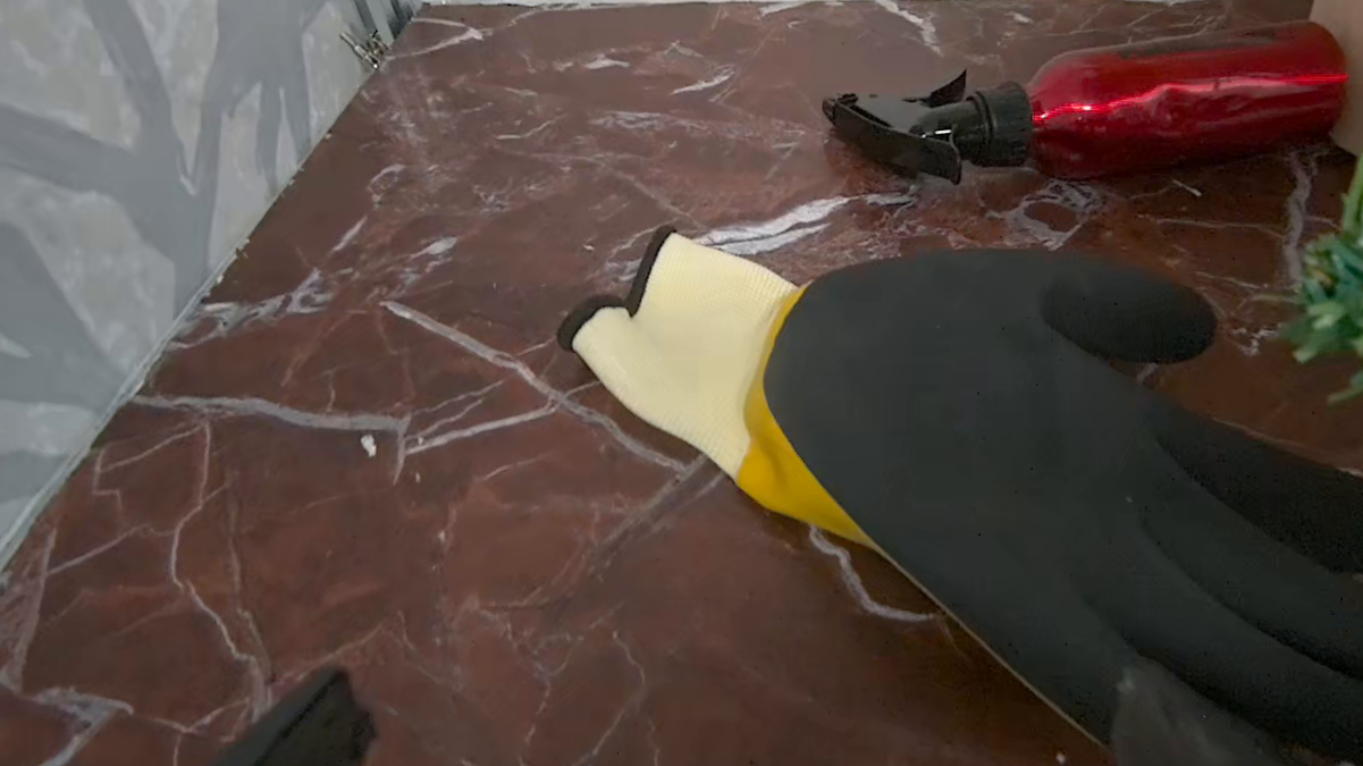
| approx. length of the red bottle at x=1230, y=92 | 19 centimetres |
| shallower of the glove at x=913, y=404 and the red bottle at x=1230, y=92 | the glove |
